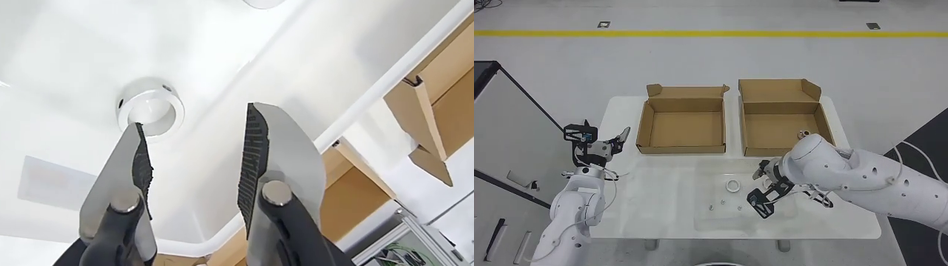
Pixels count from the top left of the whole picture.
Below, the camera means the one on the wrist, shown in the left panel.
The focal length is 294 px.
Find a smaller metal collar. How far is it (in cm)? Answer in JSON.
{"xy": [153, 106], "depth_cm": 23.1}
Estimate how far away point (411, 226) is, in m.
2.66
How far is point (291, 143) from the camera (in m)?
0.10
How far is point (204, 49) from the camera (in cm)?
21.4
